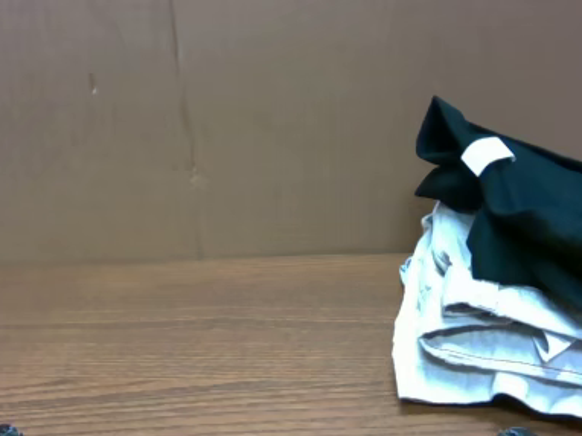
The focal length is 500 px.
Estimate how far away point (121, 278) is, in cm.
61.6
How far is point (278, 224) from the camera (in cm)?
62.1
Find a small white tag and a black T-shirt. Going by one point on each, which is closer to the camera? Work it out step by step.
Small white tag: pixel (483, 156), depth ~ 36.4 cm
Black T-shirt: pixel (567, 221), depth ~ 30.1 cm
Comparison: 30.1 < 36.4
Closer: black T-shirt
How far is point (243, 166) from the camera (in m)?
0.587
